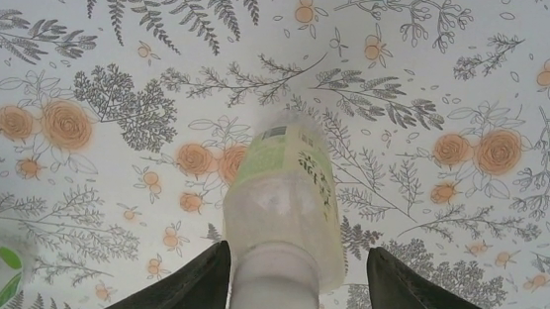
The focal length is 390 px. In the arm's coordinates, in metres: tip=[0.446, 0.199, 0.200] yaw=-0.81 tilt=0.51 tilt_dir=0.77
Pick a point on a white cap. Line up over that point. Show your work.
White cap: pixel (273, 307)
Where the gripper would land: (298, 251)
Gap right in the image ≈ -0.008 m
Gap up in the image ≈ -0.009 m
Image right, in the arm's axes = (cos(yaw), sin(yaw)) = (cos(-0.81), sin(-0.81)) = (0.689, -0.724)
Image up, in the arm's axes = (-sin(yaw), cos(yaw)) = (0.724, 0.689)
Move = gap right × image right + gap up × image up = -0.008 × (0.689, -0.724) + (-0.009) × (0.724, 0.689) = (-0.012, 0.000) m
New position = tip + move = (0.446, 0.199) + (-0.012, 0.000) = (0.434, 0.199) m
Length of the move = √((-0.012)² + 0.000²) = 0.012 m
Already lined up (within 0.02 m)? 0.012 < 0.02, so yes
